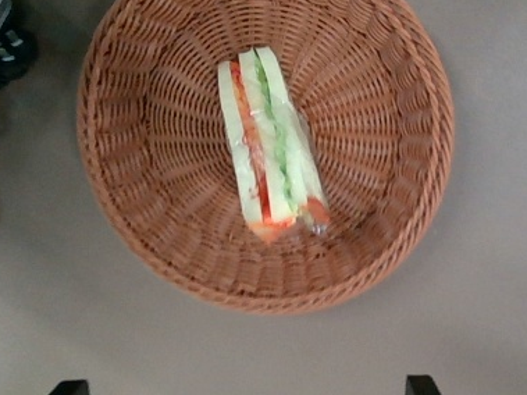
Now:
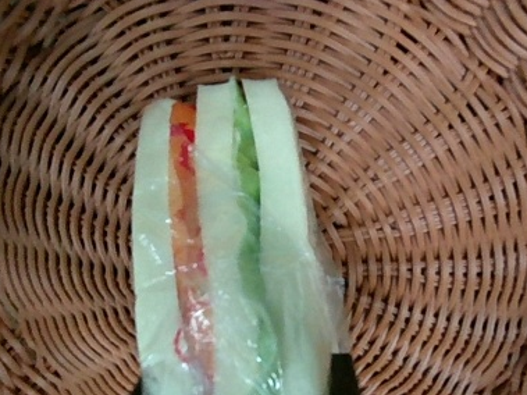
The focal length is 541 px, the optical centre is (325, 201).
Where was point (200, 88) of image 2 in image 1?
[239, 54]
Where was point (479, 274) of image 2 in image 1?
[368, 122]
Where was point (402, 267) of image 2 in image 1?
[333, 122]
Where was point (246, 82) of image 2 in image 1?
[257, 49]
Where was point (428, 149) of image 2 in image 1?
[337, 68]
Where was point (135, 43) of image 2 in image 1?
[208, 40]
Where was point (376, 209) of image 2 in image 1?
[318, 97]
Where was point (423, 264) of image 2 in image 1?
[342, 119]
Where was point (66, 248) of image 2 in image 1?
[185, 138]
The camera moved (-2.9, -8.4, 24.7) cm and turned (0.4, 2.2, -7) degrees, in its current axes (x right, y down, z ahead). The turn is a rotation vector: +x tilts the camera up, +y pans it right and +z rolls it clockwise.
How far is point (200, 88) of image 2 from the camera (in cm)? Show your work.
Match in image 1: (239, 54)
Lens distortion: small
With the camera's turn undone = (239, 54) rotated by (-0.4, -2.2, 7) degrees = (236, 46)
Disparity in y = 46 - 88 = -42 px
Pixels from centre = 46 - 201 = -155 px
Depth = (focal length × move down - pixels from centre × move ahead) / disparity = (541 × (-8.4) - (-155) × 24.7) / (-42) = (-4544.4 - (-3828.5)) / (-42) = -715.9 / (-42) = 17.0 cm
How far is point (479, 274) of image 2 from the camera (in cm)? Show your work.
Match in image 1: (368, 122)
Lens distortion: small
With the camera's turn undone = (368, 122) rotated by (-0.4, -2.2, 7) degrees = (356, 131)
Disparity in y = 131 - 274 = -143 px
Pixels from centre = 131 - 201 = -70 px
Depth = (focal length × move down - pixels from centre × move ahead) / disparity = (541 × (-8.4) - (-70) × 24.7) / (-143) = (-4544.4 - (-1729)) / (-143) = -2815.4 / (-143) = 19.7 cm
